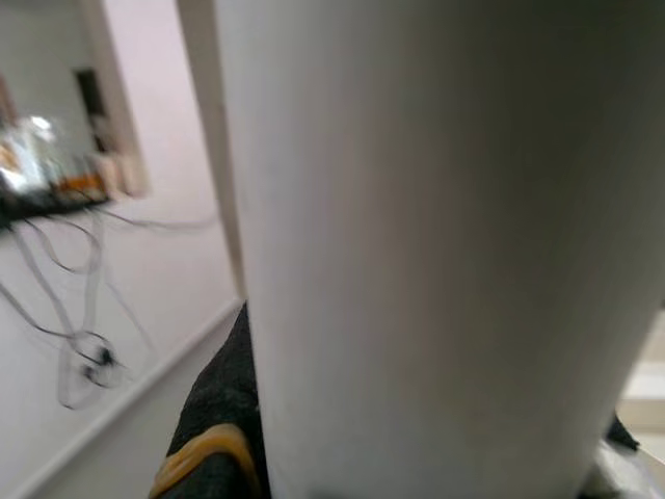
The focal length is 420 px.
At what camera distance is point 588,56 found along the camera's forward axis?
0.039m

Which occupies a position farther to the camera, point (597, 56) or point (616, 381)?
point (616, 381)

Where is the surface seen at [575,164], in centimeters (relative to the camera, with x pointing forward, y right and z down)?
(4.3, 2.5, -0.8)

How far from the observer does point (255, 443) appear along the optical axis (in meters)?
0.066

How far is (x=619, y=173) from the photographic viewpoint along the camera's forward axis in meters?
0.044

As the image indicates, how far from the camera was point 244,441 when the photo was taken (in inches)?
2.55

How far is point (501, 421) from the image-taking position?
55 mm

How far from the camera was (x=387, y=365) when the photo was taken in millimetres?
52

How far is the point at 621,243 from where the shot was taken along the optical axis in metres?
0.048

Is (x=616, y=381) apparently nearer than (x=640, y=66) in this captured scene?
No

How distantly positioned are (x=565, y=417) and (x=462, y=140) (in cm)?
4.1

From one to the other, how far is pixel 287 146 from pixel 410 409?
0.120ft

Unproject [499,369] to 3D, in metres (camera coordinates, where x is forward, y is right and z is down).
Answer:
(0.051, 0.020, 0.015)

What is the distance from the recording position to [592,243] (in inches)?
1.84

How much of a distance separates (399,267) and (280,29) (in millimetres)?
29

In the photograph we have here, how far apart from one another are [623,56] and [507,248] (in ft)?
0.069

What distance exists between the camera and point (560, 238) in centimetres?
4.5

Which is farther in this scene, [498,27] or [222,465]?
[222,465]

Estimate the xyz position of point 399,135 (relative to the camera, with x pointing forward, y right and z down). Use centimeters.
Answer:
(4.3, 0.7, -1.1)

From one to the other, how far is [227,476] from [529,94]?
6.2cm
